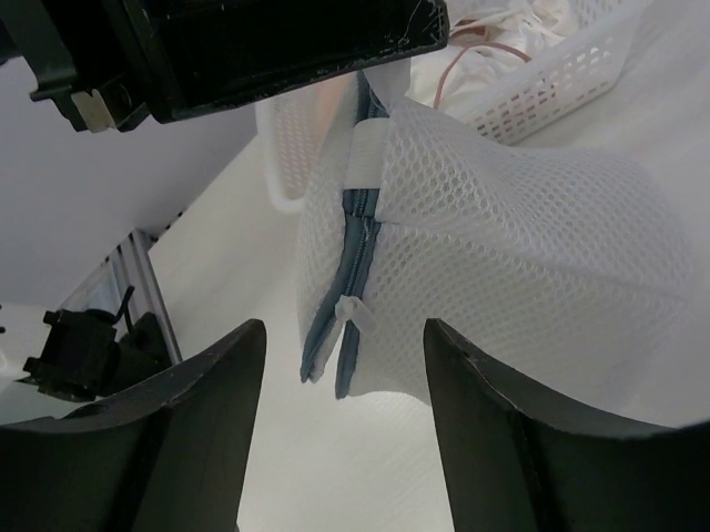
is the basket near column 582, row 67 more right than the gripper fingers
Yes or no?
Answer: yes
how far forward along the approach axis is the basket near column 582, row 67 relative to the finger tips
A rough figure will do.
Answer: around 25 centimeters
